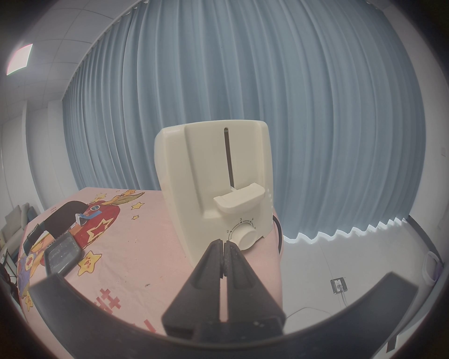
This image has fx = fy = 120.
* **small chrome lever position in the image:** Can't see any small chrome lever.
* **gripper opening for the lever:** 2.2 centimetres.
